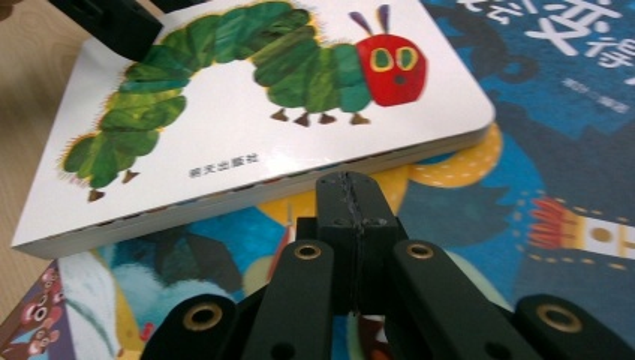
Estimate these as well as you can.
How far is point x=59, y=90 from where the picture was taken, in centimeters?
24.5

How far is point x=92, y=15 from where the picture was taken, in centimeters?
13.6

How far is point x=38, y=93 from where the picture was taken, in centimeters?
24.8

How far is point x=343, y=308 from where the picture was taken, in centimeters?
7.6

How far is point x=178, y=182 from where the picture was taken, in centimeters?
11.8

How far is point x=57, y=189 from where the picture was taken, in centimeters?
12.7

